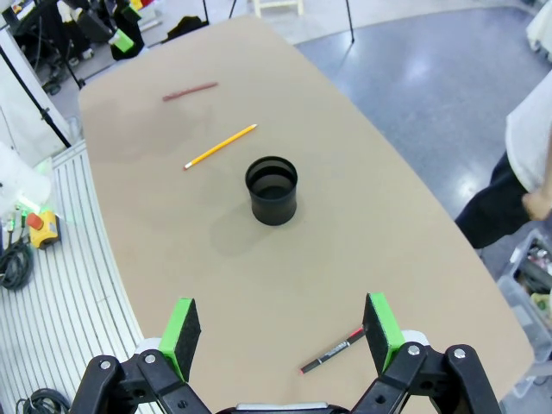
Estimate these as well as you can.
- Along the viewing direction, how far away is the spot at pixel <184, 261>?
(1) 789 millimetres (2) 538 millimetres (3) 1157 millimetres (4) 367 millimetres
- 2
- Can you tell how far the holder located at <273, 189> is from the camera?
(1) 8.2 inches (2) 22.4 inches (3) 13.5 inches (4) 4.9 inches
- 2
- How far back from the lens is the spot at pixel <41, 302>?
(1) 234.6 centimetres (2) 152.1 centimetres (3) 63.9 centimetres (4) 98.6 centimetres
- 3
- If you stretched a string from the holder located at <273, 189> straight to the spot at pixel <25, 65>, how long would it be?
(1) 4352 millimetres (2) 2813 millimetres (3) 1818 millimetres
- 3
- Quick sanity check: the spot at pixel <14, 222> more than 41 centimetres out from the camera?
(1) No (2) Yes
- 2
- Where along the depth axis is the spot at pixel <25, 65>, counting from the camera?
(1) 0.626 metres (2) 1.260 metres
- 2
